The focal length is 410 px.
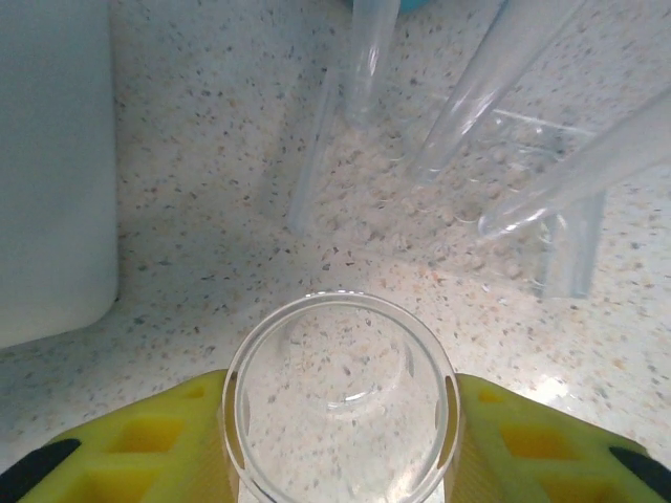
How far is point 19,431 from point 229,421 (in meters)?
0.18

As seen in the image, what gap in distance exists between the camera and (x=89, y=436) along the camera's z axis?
6.4cm

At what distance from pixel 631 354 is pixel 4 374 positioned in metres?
0.31

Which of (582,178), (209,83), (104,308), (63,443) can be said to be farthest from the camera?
(209,83)

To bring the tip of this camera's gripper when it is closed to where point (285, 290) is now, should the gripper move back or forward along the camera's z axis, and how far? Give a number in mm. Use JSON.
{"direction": "forward", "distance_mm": 112}

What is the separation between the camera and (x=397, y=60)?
220 mm

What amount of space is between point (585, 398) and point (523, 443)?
0.538 ft

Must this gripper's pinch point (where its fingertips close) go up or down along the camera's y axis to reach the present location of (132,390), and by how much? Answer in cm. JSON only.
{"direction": "down", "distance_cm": 3.4}

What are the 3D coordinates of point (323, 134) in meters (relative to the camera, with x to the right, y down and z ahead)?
(-0.006, -0.061, 0.214)

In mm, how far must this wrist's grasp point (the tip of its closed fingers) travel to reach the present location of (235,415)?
24

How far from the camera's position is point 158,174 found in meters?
0.21

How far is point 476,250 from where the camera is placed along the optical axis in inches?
8.17

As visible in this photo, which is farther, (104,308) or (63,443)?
(104,308)

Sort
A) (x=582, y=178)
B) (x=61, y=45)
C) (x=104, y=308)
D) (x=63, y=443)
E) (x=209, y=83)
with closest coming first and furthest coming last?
1. (x=63, y=443)
2. (x=582, y=178)
3. (x=61, y=45)
4. (x=104, y=308)
5. (x=209, y=83)

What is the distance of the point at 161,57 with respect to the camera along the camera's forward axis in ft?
0.72

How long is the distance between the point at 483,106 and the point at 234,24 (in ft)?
0.52

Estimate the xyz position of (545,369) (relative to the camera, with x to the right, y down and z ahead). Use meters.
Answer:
(0.105, 0.059, 0.201)

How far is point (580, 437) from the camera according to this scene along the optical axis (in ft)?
0.21

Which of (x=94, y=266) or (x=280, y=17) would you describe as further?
(x=280, y=17)

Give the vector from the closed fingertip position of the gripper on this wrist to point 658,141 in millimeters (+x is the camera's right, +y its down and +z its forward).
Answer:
(75, -60, 2)

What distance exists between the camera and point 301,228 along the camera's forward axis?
0.21 m

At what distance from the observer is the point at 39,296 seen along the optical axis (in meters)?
0.15

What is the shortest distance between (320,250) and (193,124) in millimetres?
95

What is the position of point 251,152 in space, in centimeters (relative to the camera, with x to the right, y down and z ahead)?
(-4.4, -5.1, 21.3)

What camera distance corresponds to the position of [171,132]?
0.21 meters

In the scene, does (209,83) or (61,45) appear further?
(209,83)

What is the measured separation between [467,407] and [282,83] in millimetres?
193
